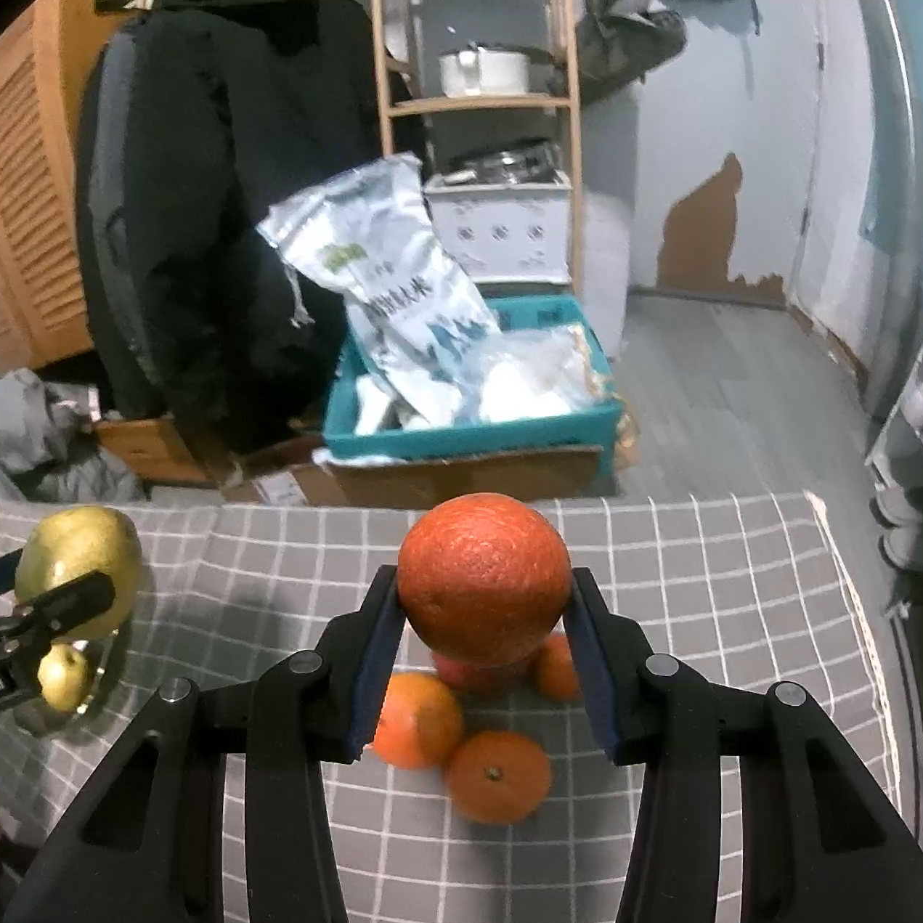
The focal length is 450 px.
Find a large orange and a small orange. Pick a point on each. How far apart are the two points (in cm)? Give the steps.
Large orange: pixel (484, 569), depth ≈ 9.5 cm
Small orange: pixel (500, 773), depth ≈ 21.0 cm
Gap in the image plane ≈ 15.0 cm
Depth gap = 21.0 - 9.5 = 11.5 cm
Total distance = √(gap in the image plane² + depth gap²) = √(15.0² + 11.5²) = 18.9 cm
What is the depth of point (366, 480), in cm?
54.2
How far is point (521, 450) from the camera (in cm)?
51.8
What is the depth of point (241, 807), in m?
0.214
